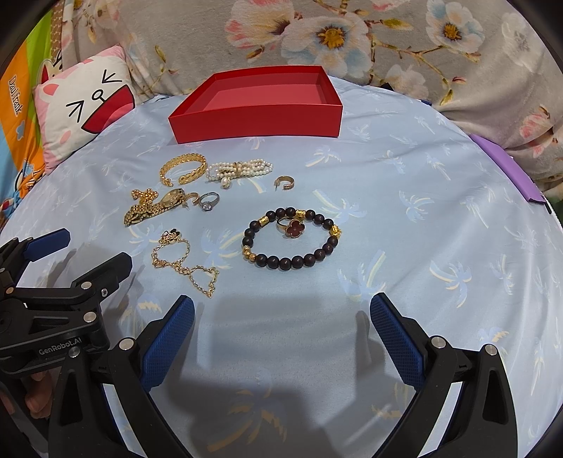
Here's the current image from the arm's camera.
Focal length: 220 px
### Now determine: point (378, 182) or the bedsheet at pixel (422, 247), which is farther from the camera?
Point (378, 182).

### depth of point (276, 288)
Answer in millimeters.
136 millimeters.

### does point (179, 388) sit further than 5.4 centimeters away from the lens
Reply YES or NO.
YES.

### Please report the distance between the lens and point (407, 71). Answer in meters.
0.360 meters.

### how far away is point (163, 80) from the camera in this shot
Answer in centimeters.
47.4 centimeters.

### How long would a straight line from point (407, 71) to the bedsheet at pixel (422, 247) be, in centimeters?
51.1 centimeters.

